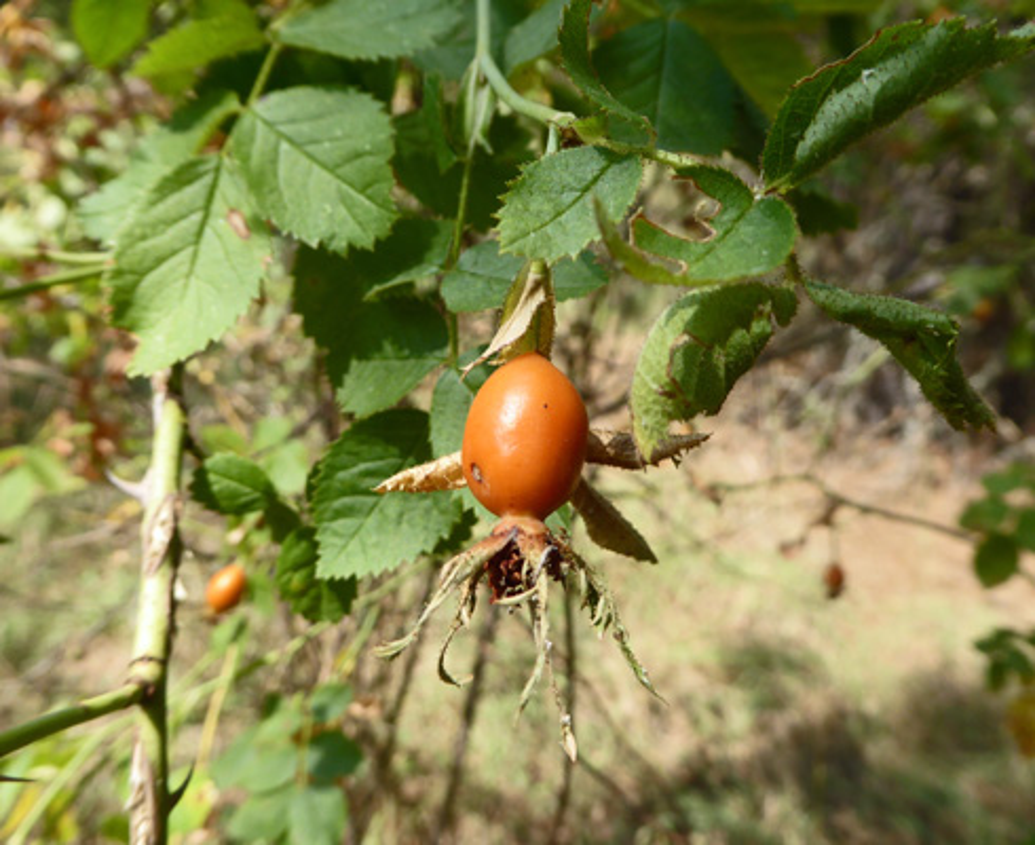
(1) What distance is the dried brown leaf at (630, 453) from the camera at? Give it in cm. Leave out the unit.
Solution: 10.5
(2) Camera distance of the spot at (569, 442)? Give it in cm. Leave out the unit.
Solution: 9.9
(3) The spot at (339, 32) closer than the small orange rose hip at (524, 438)?
Solution: nope
(4) Depth of the dried sepal at (607, 615) from the viewer? Give it in cm. Leave out the unit.
Solution: 10.4
(5) how far away is the spot at (254, 269) from the camera in this shot
Give it in cm. Leave out the unit.
Solution: 14.3
(6) What is the depth value of the spot at (398, 265)? Give it in cm. Leave out the unit.
Solution: 13.5
